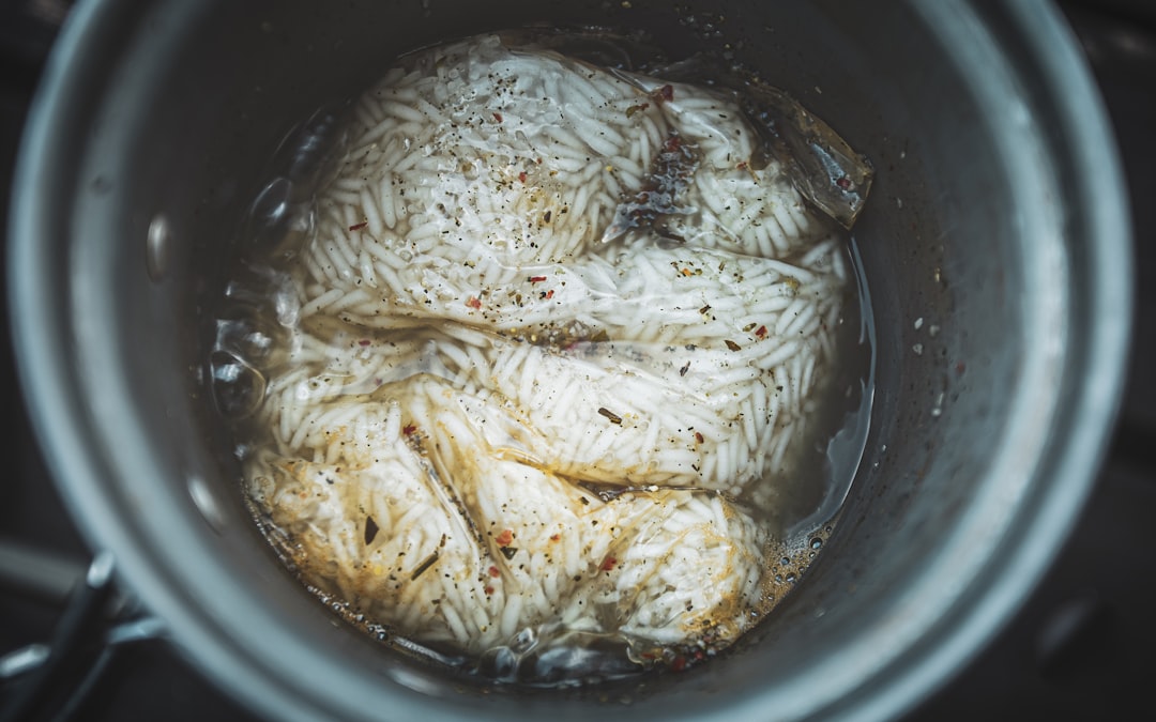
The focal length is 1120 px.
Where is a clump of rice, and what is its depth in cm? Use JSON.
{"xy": [548, 355], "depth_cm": 21.8}
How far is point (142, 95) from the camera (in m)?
0.177
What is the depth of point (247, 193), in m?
0.222
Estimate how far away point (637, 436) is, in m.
0.211
